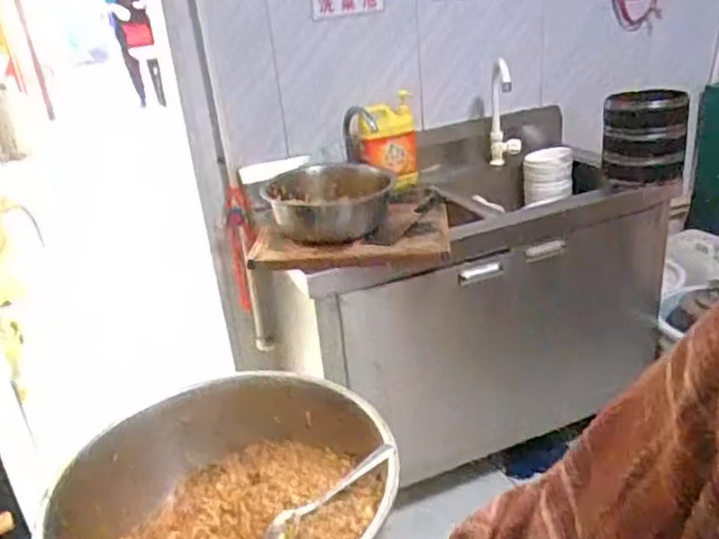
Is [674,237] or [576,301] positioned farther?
[674,237]

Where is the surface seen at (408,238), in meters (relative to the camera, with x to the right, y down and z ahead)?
(0.100, -0.063, 1.381)

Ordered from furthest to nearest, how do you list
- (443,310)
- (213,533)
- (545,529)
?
(443,310), (213,533), (545,529)

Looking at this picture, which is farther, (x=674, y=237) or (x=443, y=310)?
(x=674, y=237)

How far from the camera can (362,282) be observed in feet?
4.60

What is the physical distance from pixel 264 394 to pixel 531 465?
4.062 feet

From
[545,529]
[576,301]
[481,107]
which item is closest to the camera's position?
[545,529]

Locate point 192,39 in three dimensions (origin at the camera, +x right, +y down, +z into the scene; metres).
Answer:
(-0.392, -0.540, 1.591)

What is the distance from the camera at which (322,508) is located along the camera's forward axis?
685 mm

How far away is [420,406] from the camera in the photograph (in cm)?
165.7

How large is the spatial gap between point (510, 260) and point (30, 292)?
5.590 feet

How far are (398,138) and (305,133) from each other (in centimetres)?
23.6

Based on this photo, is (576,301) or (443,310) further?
(576,301)

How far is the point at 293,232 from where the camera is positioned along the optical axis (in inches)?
54.53

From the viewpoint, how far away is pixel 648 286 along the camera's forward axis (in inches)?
71.61

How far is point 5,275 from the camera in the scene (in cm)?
222.2

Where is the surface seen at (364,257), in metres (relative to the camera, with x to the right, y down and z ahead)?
(0.010, -0.024, 1.358)

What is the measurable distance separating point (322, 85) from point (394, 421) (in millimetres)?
875

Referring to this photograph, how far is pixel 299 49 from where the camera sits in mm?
1674

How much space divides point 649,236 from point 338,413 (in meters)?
1.24

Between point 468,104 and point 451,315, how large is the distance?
697 millimetres

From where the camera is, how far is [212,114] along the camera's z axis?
1.68m

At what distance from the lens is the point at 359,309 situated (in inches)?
57.04
